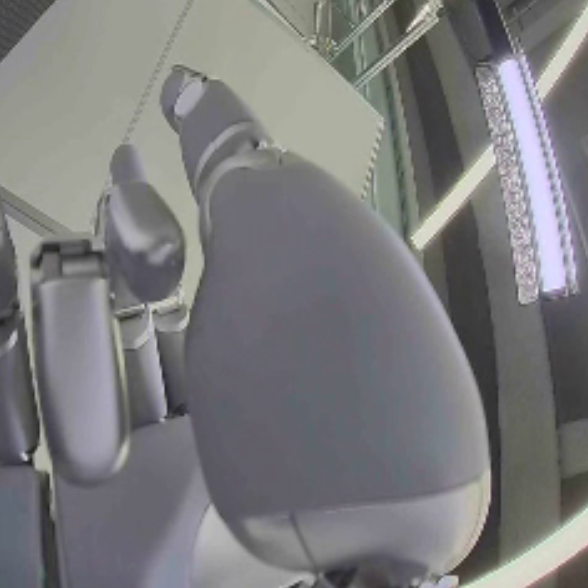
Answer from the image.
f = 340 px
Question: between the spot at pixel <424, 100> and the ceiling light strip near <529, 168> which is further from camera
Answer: spot at pixel <424, 100>

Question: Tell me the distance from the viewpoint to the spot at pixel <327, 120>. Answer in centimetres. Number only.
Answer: 133

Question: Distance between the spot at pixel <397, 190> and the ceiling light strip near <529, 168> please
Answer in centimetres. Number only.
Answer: 225

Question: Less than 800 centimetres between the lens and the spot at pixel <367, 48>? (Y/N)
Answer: Y

